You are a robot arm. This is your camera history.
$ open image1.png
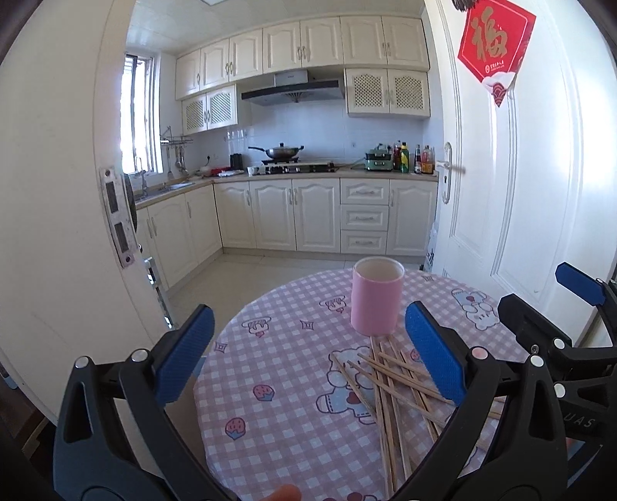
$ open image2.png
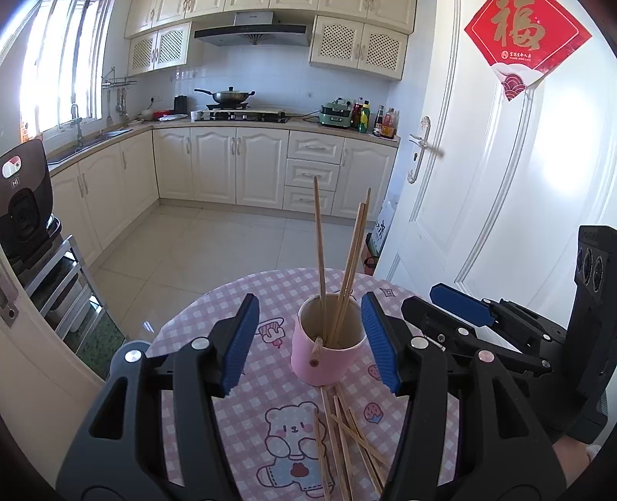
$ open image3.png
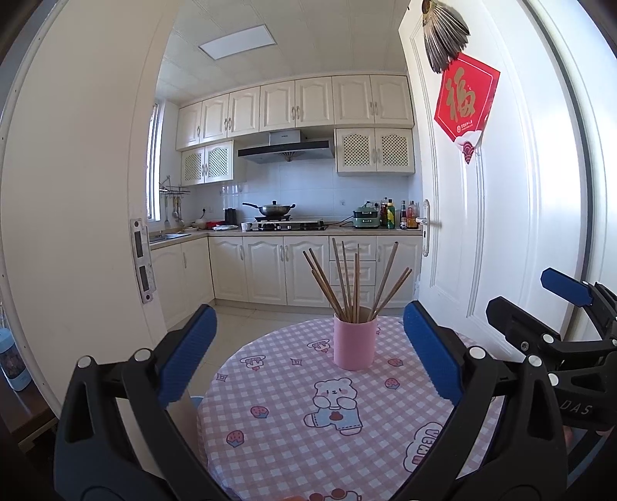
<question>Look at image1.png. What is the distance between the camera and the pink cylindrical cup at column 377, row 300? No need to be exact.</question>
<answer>0.3 meters</answer>
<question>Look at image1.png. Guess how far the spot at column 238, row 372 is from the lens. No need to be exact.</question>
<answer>0.3 meters</answer>
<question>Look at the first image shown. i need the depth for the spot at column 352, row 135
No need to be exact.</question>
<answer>2.2 meters</answer>
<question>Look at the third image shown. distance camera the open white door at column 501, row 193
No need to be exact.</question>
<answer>0.5 meters</answer>
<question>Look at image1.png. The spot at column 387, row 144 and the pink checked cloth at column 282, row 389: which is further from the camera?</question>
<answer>the spot at column 387, row 144</answer>
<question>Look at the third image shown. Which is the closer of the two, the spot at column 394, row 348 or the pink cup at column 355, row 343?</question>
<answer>the pink cup at column 355, row 343</answer>
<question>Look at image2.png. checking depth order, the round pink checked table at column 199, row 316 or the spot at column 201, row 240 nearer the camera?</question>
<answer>the round pink checked table at column 199, row 316</answer>
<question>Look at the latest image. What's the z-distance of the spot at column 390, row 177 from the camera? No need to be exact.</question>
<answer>2.3 meters</answer>
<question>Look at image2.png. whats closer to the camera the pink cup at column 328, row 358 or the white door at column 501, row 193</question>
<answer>the pink cup</answer>
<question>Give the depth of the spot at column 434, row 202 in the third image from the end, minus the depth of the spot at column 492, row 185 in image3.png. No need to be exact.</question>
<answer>1.2 meters</answer>
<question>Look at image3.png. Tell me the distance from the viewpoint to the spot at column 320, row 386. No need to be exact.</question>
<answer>0.4 meters</answer>
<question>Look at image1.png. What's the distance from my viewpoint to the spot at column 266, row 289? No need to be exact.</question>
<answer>1.7 meters</answer>
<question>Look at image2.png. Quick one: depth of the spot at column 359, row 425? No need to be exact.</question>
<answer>0.2 meters</answer>
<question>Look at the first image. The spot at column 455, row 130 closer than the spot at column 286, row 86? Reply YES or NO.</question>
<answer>YES</answer>
